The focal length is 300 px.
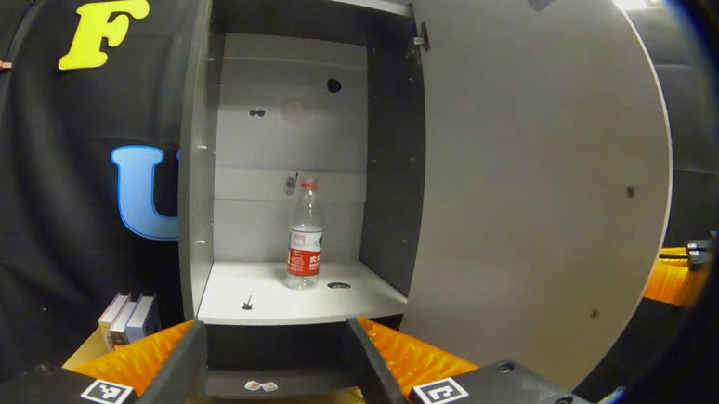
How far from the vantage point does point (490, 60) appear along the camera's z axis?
311 millimetres

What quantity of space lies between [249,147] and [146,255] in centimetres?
47.2

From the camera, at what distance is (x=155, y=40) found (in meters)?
0.597

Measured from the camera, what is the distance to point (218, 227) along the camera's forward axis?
1.945 feet

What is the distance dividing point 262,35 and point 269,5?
0.220 m

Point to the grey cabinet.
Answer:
(200,150)

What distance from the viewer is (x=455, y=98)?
38.7cm

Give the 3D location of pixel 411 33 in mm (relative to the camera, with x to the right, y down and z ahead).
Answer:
(120, -344, 470)

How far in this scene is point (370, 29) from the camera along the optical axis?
53.2 cm

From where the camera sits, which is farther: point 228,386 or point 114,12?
point 114,12

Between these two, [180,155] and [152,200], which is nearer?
[180,155]

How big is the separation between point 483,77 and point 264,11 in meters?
0.403

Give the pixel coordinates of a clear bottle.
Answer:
(305,236)

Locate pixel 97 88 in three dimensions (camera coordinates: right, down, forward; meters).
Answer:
(-0.713, -0.367, 0.530)

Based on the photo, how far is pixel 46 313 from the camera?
0.493m

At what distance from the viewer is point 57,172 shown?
497 millimetres

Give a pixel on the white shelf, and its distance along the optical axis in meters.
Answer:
(285, 305), 0.449 meters

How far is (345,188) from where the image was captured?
0.690m

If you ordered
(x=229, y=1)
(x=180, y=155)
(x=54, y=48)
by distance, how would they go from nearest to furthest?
(x=180, y=155) → (x=229, y=1) → (x=54, y=48)

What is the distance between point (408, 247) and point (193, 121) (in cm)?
40.9
